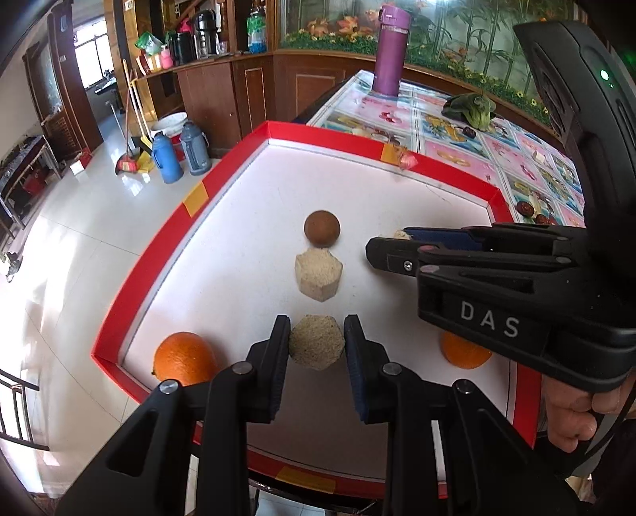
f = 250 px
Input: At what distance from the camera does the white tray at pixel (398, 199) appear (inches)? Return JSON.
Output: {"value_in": 8.1}
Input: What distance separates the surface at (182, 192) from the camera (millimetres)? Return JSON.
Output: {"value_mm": 1329}
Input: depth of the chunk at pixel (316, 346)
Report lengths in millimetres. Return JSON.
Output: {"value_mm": 106}
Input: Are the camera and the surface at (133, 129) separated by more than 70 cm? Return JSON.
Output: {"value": true}
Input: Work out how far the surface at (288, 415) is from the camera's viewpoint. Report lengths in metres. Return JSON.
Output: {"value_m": 0.107}
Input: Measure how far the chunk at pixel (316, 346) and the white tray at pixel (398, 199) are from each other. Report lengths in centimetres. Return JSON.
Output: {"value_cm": 15.6}
